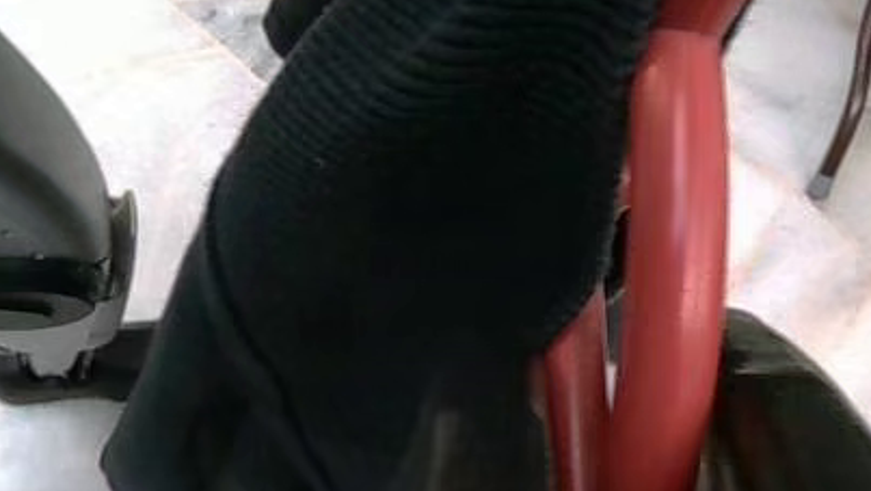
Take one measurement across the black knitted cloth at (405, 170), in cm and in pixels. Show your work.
Real size: about 3.9 cm
Edges: (285, 68), (574, 313)
Size in the image = sqrt((574 - 285)^2 + (313 - 68)^2) = 379 px
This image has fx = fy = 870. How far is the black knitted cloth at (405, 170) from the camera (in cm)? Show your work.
Depth = focal length * real size / size in the image = 870 * 3.9 / 379 = 9.0 cm
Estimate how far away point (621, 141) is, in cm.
7.3
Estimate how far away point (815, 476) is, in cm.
6.4
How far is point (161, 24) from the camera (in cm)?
84.3
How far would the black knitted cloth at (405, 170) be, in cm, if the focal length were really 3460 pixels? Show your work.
Depth = focal length * real size / size in the image = 3460 * 3.9 / 379 = 35.6 cm
